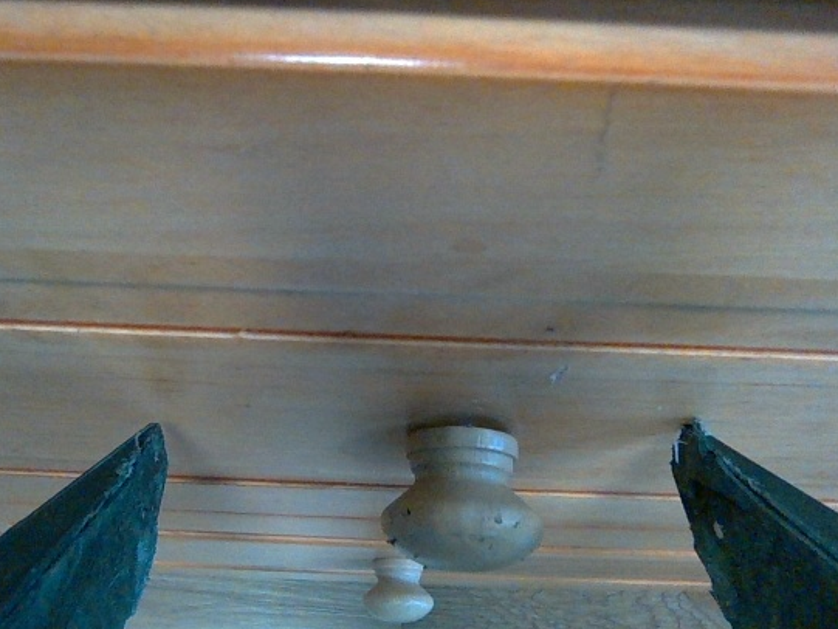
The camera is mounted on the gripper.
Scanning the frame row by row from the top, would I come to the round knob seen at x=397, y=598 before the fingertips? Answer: No.
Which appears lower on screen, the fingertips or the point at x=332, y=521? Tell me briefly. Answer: The point at x=332, y=521 is lower in the picture.
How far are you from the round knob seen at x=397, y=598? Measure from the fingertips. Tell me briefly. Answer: The fingertips are 143 mm from the round knob seen at x=397, y=598.
